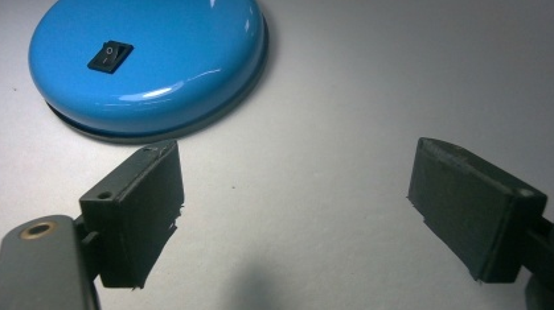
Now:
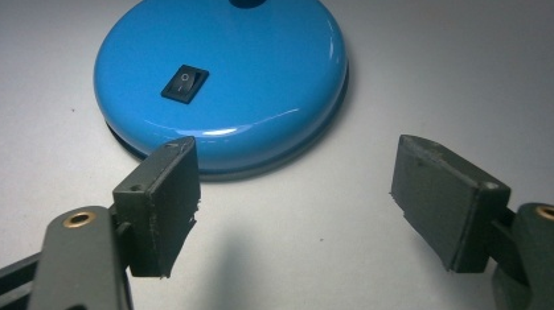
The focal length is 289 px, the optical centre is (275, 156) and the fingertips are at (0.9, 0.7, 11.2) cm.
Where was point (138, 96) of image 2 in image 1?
[67, 71]
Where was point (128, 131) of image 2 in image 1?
[62, 102]
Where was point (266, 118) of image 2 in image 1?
[186, 80]
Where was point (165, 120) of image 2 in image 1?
[93, 89]
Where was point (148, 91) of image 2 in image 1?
[76, 65]
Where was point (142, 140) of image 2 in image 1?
[73, 109]
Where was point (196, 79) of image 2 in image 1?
[120, 52]
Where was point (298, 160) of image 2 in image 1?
[225, 118]
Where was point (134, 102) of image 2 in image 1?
[64, 76]
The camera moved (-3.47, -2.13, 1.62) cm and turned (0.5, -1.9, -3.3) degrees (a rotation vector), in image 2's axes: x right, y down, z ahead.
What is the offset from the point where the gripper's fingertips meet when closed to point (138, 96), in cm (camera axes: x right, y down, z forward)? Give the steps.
Same point in image 1: (67, 71)
Lens distortion: small
Corrected for the turn = (67, 71) rotated by (-0.5, 1.9, 3.3) degrees = (87, 64)
Disparity in x = 87 − 138 = -51 px
Pixels from centre = 87 − 275 = -188 px
Depth = (focal length × move right − pixels from centre × move ahead) / disparity = (289 × (-3.47) − (-188) × 1.62) / (-51) = (-1002.83 − (-304.56)) / (-51) = -698.27 / (-51) = 13.7 cm
Right of the camera = (x − centre x) × depth / focal length = (138 − 275) × 13.7 / 289 = -6.5 cm
Down from the camera = (y − centre y) × depth / focal length = (96 − 156) × 13.7 / 289 = -2.8 cm
From the fingertips = (right, down, depth) − fingertips = (-6.5, -2.8, 13.7) − (0.9, 0.7, 11.2) = (-7.4, -3.5, 2.5) cm
Would the fingertips close on that exact spot? no
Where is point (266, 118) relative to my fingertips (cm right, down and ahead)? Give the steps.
Same point in image 1: (186, 80)
Lens distortion: small
Corrected for the turn = (186, 80) rotated by (-0.5, 1.9, 3.3) degrees = (201, 79)
Disparity in x = 201 − 266 = -65 px
Pixels from centre = 201 − 275 = -74 px
Depth = (focal length × move right − pixels from centre × move ahead) / disparity = (289 × (-3.47) − (-74) × 1.62) / (-65) = (-1002.83 − (-119.88)) / (-65) = -882.95 / (-65) = 13.6 cm
Right of the camera = (x − centre x) × depth / focal length = (266 − 275) × 13.6 / 289 = -0.4 cm
Down from the camera = (y − centre y) × depth / focal length = (118 − 156) × 13.6 / 289 = -1.8 cm
From the fingertips = (right, down, depth) − fingertips = (-0.4, -1.8, 13.6) − (0.9, 0.7, 11.2) = (-1.3, -2.5, 2.4) cm
Would the fingertips close on that exact spot? no
